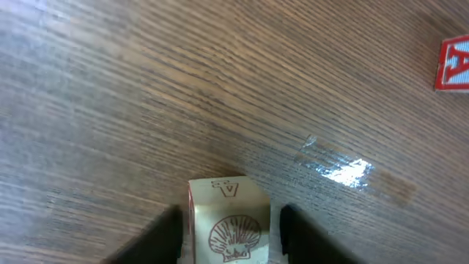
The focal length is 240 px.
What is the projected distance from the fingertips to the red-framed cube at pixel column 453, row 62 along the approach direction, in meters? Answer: 0.068 m
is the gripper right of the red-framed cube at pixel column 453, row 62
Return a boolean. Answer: false
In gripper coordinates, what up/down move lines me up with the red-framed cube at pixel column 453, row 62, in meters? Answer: up by 0.049 m
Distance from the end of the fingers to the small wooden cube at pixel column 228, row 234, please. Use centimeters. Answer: 0.7 cm
